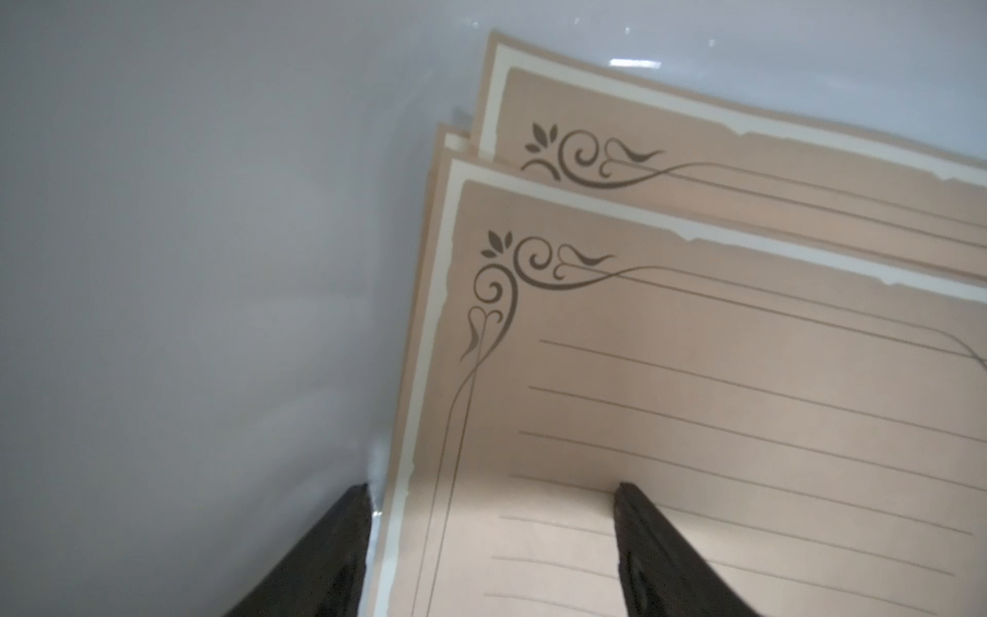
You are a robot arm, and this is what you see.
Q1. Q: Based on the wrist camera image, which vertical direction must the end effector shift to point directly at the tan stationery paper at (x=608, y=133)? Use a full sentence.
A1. In the camera picture, the jaws need to travel toward the tan stationery paper at (x=608, y=133) by going up.

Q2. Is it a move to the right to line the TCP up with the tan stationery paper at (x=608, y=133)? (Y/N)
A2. Y

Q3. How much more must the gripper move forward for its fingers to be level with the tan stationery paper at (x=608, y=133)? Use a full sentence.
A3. Along the gripper's pointing direction, the tan stationery paper at (x=608, y=133) lies ahead of the fingertips by 24 millimetres.

